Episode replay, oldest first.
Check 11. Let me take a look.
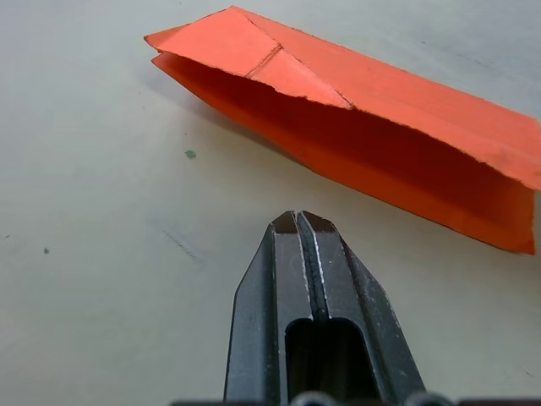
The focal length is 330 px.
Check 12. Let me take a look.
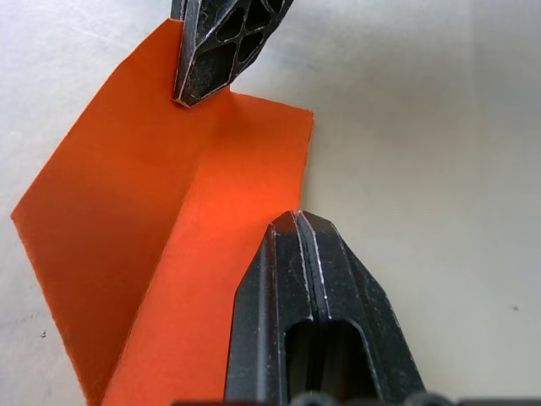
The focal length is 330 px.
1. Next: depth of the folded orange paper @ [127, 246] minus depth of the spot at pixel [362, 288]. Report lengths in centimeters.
2.7
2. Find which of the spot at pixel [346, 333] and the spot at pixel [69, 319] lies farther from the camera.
spot at pixel [69, 319]
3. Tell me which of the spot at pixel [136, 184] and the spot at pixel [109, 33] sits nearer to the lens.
spot at pixel [136, 184]
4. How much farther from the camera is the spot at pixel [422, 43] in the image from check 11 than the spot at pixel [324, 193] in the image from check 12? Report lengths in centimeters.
4.7
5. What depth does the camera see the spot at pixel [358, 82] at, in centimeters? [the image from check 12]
15.1
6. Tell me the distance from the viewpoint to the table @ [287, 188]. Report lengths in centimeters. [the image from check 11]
11.5
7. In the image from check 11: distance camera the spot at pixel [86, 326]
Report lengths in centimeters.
8.9
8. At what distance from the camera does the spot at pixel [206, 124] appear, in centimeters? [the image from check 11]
12.7
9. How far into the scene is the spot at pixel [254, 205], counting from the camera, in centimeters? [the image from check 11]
11.1
